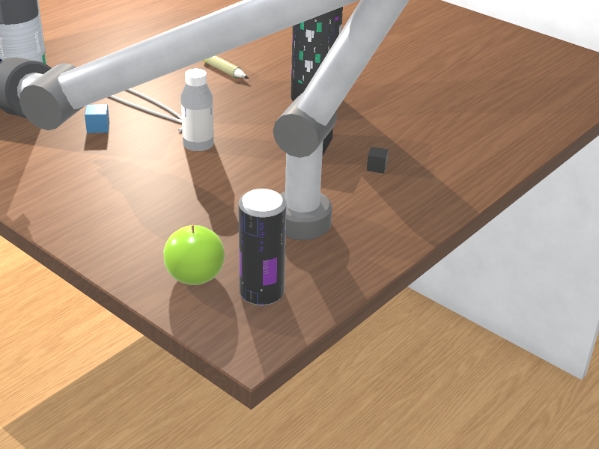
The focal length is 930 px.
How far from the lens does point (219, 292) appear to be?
1.11 meters

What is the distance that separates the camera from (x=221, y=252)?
1098 millimetres

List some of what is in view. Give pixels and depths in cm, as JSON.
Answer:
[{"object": "bottle", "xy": [197, 111], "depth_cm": 133.1}, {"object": "block", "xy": [377, 160], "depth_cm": 132.4}, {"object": "marker", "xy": [225, 66], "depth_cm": 156.5}]

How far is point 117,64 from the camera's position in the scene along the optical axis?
41.91 inches

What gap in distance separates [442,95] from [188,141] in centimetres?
44.2

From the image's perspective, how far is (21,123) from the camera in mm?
1422

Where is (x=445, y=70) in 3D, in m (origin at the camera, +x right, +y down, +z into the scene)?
(0.252, -0.265, 1.610)

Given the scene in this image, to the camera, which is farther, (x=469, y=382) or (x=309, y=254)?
(x=469, y=382)

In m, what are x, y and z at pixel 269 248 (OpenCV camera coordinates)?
(-0.034, 0.026, 1.039)

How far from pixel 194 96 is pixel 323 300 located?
0.39 m

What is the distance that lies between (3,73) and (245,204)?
0.38 meters

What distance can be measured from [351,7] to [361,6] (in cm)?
83.5

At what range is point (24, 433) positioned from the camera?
1.88 meters

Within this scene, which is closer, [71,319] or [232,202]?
[232,202]

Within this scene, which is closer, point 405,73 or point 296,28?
point 296,28

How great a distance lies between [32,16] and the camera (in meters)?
1.37

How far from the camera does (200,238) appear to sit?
108.6 centimetres

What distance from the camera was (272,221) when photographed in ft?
3.35
